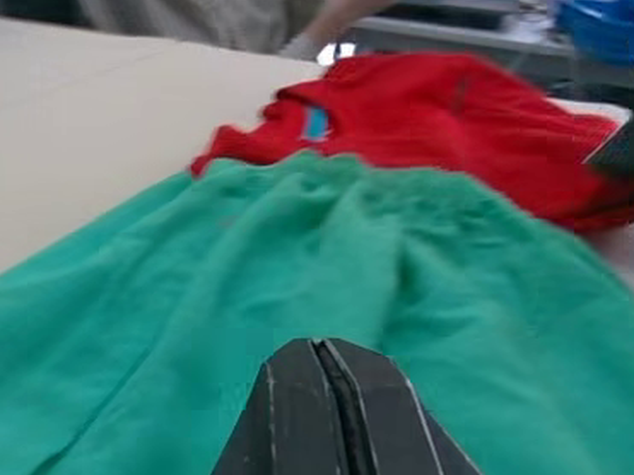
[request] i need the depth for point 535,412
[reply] 6.6 in
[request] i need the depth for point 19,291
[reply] 7.1 in
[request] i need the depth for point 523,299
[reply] 9.0 in
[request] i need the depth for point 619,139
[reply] 12.3 in
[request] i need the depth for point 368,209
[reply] 10.3 in
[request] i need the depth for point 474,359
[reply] 7.3 in
